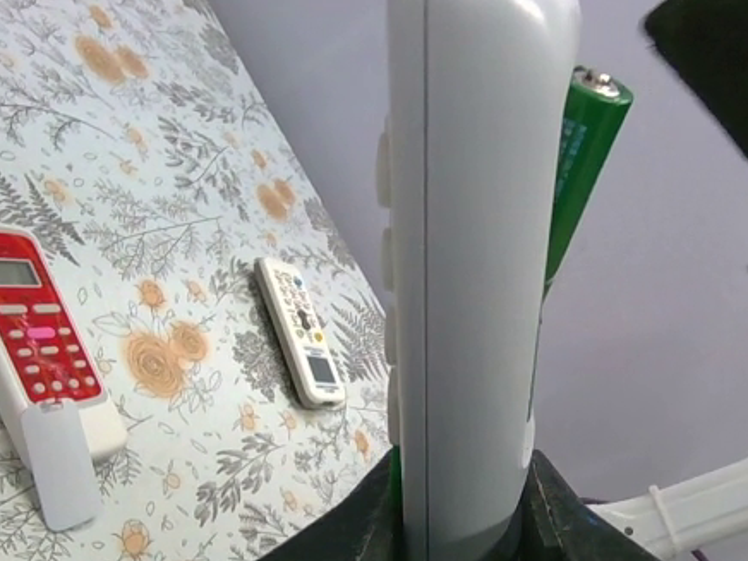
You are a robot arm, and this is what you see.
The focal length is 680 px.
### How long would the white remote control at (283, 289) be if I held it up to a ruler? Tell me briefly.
around 131 mm

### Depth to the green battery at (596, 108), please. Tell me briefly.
Its depth is about 83 mm.

